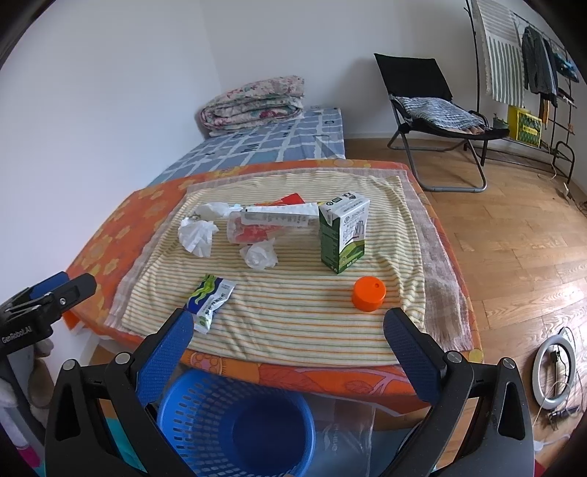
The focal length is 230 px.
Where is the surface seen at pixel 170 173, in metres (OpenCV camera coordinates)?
(-0.616, -0.367, 1.016)

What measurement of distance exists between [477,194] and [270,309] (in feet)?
4.167

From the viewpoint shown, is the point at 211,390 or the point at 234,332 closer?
the point at 234,332

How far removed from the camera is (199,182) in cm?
66.6

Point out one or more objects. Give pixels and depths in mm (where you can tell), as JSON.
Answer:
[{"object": "ring light", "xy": [554, 371]}, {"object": "blue basket", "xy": [235, 422], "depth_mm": 410}, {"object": "green carton", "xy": [343, 233], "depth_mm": 289}, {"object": "orange cap", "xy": [368, 294], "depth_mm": 276}, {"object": "crumpled tissue", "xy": [259, 256], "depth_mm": 346}, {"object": "blue-green snack packet", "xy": [210, 301], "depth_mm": 315}]

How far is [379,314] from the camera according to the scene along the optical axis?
0.276 metres

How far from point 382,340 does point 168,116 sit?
150.3 centimetres

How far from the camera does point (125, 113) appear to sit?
76.6cm

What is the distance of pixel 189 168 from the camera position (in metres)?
0.973

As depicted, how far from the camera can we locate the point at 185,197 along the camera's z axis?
63.4 centimetres

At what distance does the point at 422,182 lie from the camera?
105.6cm

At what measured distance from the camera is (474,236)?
0.710 meters

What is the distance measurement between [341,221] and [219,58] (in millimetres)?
2047

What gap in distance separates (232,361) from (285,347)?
0.075m

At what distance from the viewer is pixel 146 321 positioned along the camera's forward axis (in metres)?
0.320

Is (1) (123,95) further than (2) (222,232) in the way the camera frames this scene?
Yes

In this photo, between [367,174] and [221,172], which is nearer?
[367,174]

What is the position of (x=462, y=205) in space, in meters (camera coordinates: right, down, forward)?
(0.855, -0.190, 0.862)
